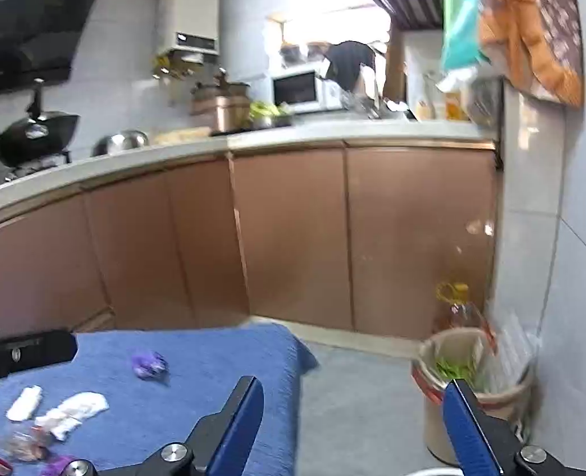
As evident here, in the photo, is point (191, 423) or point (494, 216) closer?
point (191, 423)

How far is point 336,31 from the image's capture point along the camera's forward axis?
1571 millimetres

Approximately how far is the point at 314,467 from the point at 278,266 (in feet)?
2.344

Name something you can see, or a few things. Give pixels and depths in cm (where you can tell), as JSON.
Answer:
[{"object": "purple wrapper", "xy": [150, 364], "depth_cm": 45.0}, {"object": "blue cloth", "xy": [209, 361], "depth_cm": 49.1}, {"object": "beige bin", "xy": [437, 426]}]

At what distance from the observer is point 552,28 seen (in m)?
0.441

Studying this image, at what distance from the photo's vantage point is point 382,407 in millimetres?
929

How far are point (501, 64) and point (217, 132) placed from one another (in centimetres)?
122.2

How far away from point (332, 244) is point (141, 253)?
0.602 meters

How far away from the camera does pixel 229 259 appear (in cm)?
130.0

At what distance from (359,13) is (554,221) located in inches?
55.77

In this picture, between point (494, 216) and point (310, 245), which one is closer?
point (494, 216)

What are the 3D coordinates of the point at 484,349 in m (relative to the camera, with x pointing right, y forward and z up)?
(0.441, 0.702, -0.252)

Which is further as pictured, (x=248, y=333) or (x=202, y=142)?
(x=202, y=142)

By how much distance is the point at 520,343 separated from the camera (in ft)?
1.975

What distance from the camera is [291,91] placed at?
64.26 inches

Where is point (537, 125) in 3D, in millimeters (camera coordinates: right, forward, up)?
(515, 613, 274)

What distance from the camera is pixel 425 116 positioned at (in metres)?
1.327

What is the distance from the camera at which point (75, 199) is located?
75.3 centimetres
